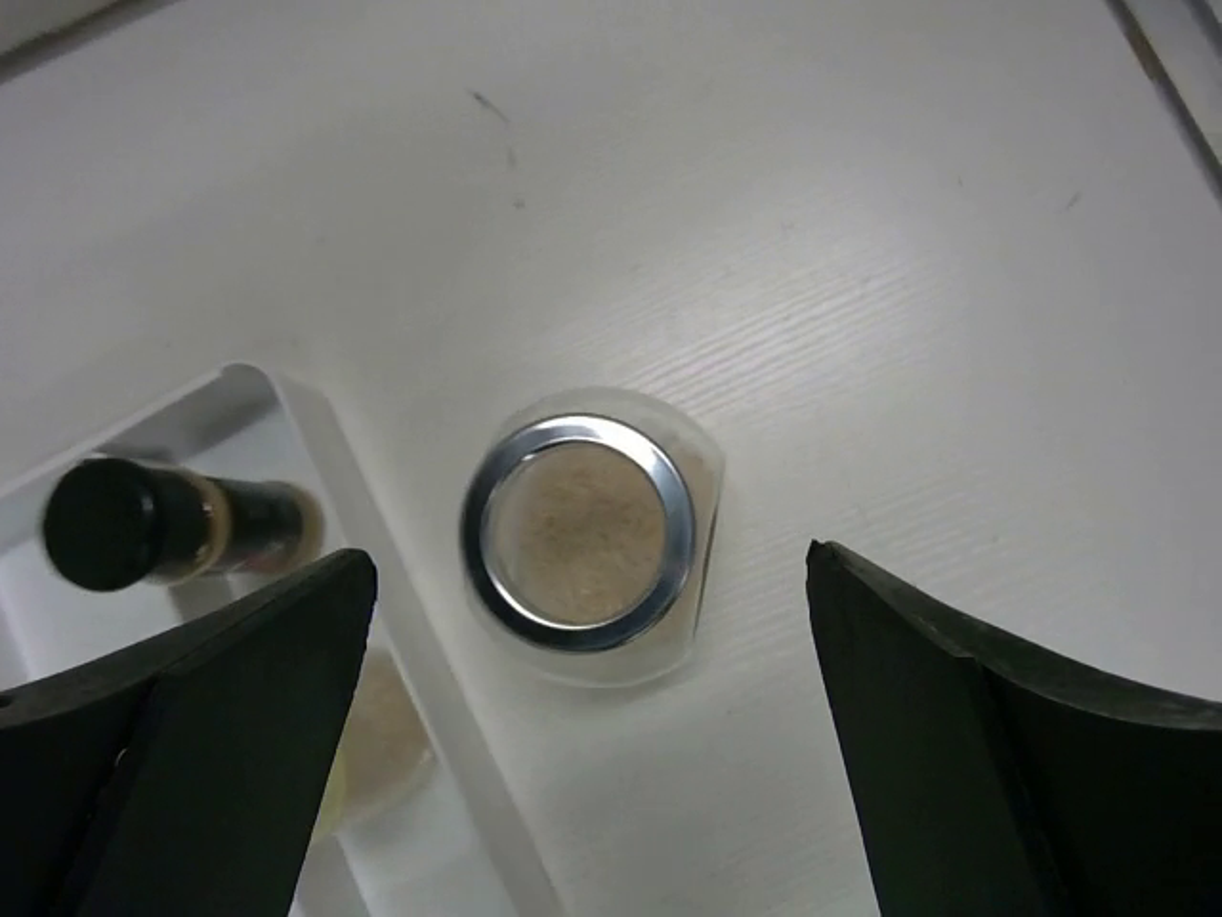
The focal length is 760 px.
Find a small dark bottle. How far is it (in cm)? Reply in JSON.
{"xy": [125, 524], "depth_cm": 22.2}
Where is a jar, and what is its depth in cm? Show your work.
Position in the image: (596, 488)
Opposite edges: (560, 680), (610, 390)
Span in the image = √((610 − 560)² + (680 − 390)²) = 294 px
Physical span ≈ 12.2 cm
Depth = focal length × physical span / span in the image = 760 × 12.2 / 294 = 31.5 cm
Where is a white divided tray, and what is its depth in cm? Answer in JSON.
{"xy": [451, 854], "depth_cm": 30.6}
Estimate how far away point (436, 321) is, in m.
0.332
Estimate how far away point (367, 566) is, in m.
0.147
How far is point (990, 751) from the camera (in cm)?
7.7
